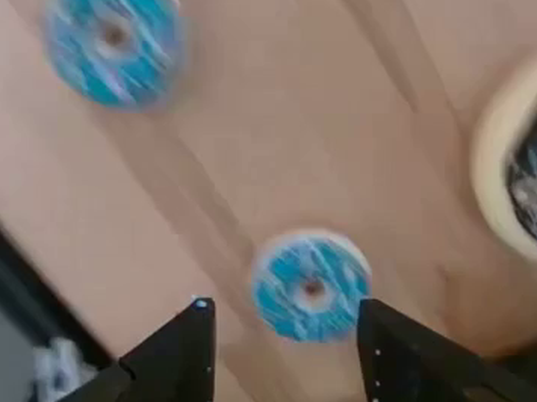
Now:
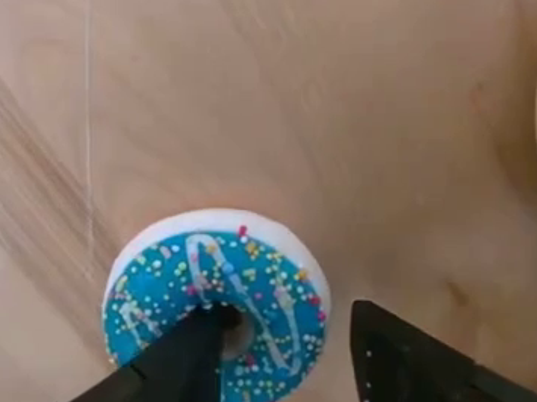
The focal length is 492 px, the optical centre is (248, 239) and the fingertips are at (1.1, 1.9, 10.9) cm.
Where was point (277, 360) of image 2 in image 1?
[348, 309]
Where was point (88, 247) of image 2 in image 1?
[234, 246]
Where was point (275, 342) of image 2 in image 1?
[346, 299]
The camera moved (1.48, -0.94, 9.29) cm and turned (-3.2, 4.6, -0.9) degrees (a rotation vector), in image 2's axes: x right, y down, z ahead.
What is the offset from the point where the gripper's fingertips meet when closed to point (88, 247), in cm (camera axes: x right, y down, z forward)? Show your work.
Same point in image 1: (234, 246)
Lens distortion: small
Without the rotation = (234, 246) rotated by (3.2, -4.6, 0.9) degrees = (194, 218)
Disparity in x = 194 - 88 = 106 px
Pixels from centre = 194 - 248 = -54 px
Depth = (focal length × move right - pixels from centre × move ahead) / disparity = (492 × 1.48 - (-54) × 9.29) / 106 = (728.16 - (-501.66)) / 106 = 1229.82 / 106 = 11.6 cm
Right of the camera = (x - centre x) × depth / focal length = (88 - 248) × 11.6 / 492 = -3.8 cm
Down from the camera = (y - centre y) × depth / focal length = (247 - 239) × 11.6 / 492 = 0.2 cm
From the fingertips = (right, down, depth) - fingertips = (-3.8, 0.2, 11.6) - (1.1, 1.9, 10.9) = (-4.9, -1.7, 0.7) cm
Between the fingers? maybe
